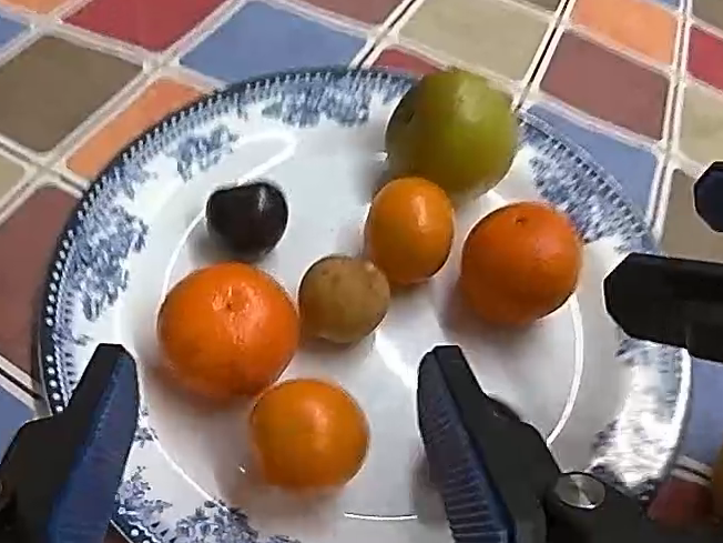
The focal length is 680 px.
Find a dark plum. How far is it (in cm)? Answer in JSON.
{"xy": [246, 218], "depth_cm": 22.4}
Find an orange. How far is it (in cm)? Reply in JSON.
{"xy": [308, 432], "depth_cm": 16.0}
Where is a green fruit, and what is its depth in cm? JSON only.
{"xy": [452, 130], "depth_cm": 22.6}
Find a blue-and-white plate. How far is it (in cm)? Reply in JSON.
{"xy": [107, 233], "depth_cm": 22.9}
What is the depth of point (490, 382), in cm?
20.6
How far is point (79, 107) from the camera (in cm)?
29.0
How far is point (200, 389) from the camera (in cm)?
18.5
